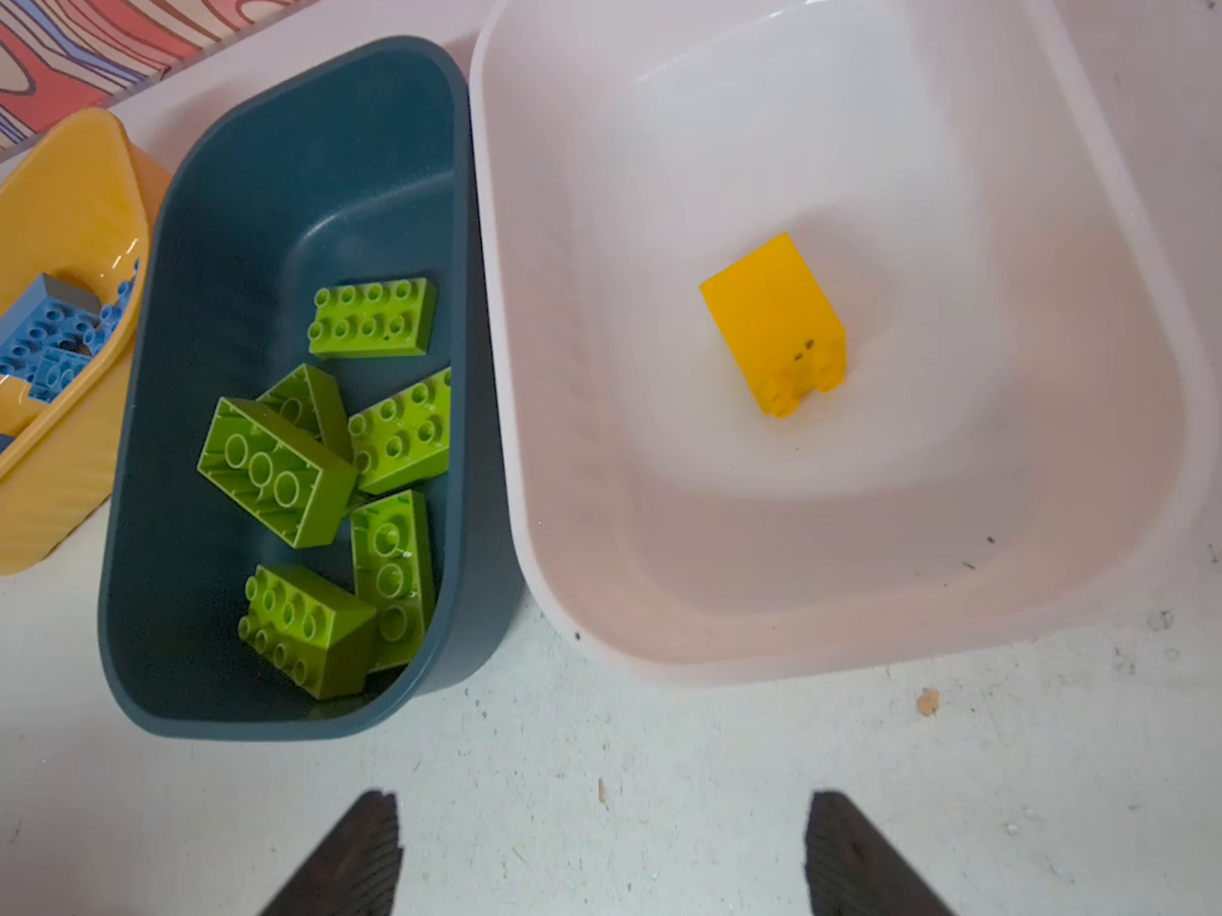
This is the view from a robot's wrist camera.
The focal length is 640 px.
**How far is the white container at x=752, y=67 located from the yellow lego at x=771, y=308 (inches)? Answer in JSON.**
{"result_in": 4.6}

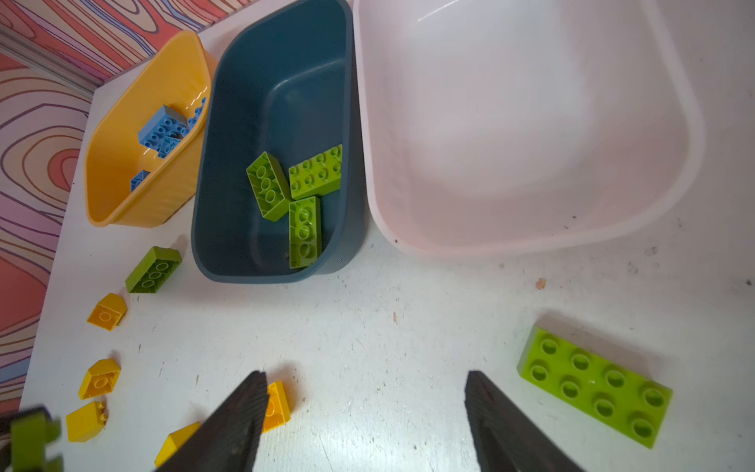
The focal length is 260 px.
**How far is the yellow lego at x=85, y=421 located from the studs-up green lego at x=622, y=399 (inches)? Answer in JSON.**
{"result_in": 22.0}

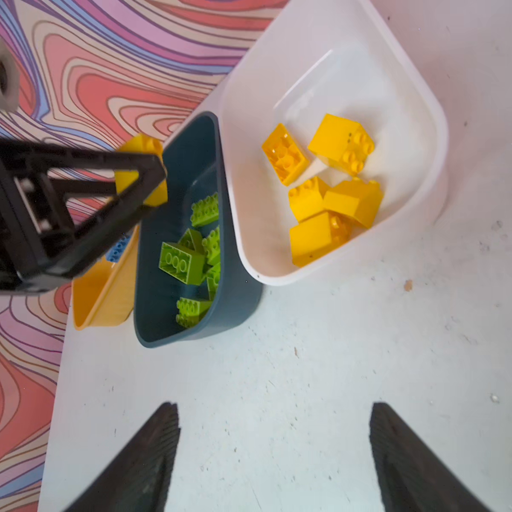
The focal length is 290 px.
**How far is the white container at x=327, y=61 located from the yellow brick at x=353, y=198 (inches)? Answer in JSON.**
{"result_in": 7.0}

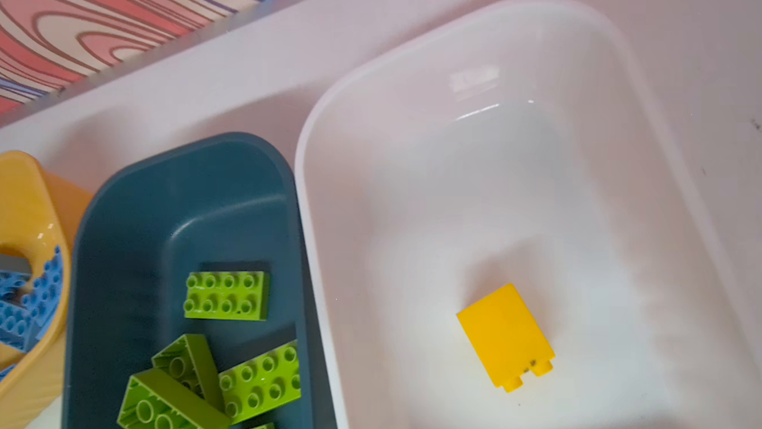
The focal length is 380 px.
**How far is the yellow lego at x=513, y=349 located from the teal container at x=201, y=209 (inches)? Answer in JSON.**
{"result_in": 9.3}

